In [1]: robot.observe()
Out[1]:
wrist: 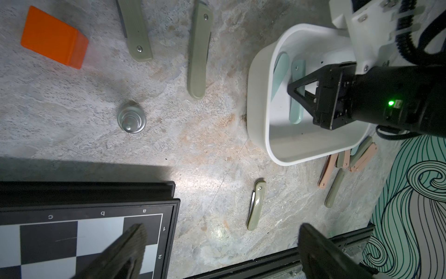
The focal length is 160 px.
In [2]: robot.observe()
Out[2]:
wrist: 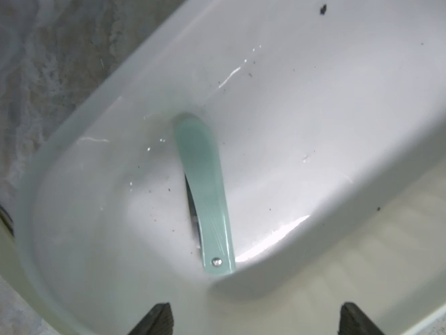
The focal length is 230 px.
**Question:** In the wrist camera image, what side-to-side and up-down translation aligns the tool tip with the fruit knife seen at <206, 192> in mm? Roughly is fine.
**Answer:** left 27 millimeters, up 27 millimeters

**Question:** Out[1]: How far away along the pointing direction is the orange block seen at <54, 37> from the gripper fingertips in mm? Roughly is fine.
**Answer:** around 82 millimeters

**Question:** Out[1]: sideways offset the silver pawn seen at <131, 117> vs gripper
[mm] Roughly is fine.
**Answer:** left 93 millimeters

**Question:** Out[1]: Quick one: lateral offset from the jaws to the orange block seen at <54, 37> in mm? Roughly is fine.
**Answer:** left 130 millimeters

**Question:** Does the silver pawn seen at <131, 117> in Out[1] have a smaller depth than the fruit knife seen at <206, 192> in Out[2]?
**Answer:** no

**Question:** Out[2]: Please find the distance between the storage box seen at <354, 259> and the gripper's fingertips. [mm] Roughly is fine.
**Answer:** around 104 millimeters

